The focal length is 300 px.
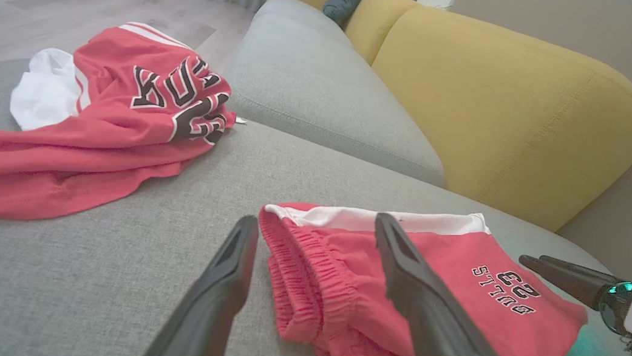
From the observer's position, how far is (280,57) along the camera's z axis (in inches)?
31.10

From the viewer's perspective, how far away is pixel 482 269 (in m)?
0.289

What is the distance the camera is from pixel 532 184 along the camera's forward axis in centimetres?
64.7

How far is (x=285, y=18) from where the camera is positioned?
4.472ft

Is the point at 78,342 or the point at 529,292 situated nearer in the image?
the point at 78,342

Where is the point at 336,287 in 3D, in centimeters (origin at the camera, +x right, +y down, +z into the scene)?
(1.1, 5.8, 15.4)

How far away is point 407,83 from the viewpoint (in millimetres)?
1147

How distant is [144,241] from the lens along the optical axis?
0.191 m

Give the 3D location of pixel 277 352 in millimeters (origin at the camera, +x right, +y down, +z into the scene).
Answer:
(-23, 104, 169)

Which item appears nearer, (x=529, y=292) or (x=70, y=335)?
(x=70, y=335)

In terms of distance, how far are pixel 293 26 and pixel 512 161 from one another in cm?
101.3

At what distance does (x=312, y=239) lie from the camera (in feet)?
0.595

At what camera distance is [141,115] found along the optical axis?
0.223 metres

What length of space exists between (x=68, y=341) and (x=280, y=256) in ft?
0.383

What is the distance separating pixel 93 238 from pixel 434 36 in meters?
1.207

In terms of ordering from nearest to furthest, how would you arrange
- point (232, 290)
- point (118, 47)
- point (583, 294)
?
point (232, 290) → point (583, 294) → point (118, 47)

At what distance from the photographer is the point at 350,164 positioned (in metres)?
0.418

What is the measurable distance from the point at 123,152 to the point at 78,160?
0.028 meters

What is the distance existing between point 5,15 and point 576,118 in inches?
74.97

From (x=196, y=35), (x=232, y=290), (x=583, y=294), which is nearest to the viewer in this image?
(x=232, y=290)

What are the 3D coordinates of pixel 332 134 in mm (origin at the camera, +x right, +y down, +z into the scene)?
(35, -88, 611)

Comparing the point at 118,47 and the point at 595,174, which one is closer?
the point at 118,47

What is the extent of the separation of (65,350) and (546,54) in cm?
90.7
